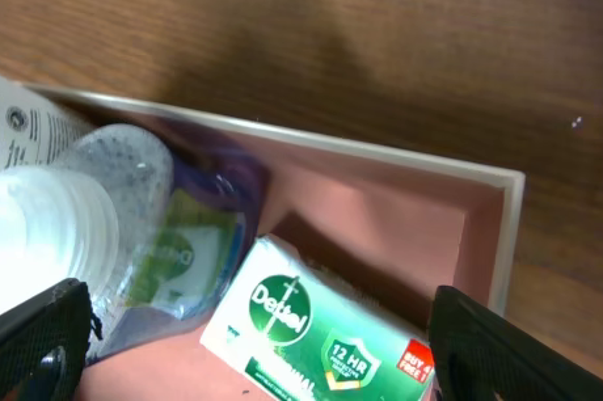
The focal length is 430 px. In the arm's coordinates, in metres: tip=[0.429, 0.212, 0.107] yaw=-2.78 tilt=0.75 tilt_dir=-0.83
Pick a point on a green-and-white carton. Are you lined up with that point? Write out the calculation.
Green-and-white carton: at (320, 347)
Spot straight below the gripper: (322, 300)
Offset right in the image: about -0.002 m
Offset up in the image: about -0.019 m
Image right, in the arm's axes = (cos(yaw), sin(yaw)) = (cos(-2.78), sin(-2.78)) = (-0.935, -0.354)
Image up, in the arm's axes = (-sin(yaw), cos(yaw)) = (0.354, -0.935)
Move = offset right * image right + offset up * image up = -0.002 * (-0.935, -0.354) + (-0.019) * (0.354, -0.935) = (-0.005, 0.018) m
Target = tip + move = (0.429, 0.212) + (-0.005, 0.018) = (0.424, 0.230) m
Length of the move = sqrt((-0.005)^2 + 0.018^2) = 0.019 m
Lined up (within 0.02 m)? 0.019 < 0.02, so yes
